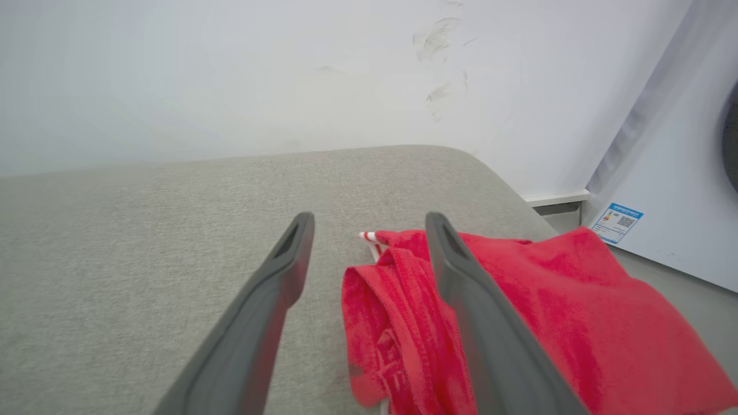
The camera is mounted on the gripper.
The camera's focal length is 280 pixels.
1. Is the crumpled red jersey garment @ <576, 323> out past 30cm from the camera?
no
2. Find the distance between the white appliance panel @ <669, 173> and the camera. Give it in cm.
58.8cm
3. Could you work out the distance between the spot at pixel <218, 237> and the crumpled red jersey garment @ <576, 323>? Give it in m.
0.254m
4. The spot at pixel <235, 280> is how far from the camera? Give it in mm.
200mm
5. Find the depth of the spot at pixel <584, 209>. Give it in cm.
79.0cm
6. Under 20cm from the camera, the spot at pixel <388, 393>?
yes
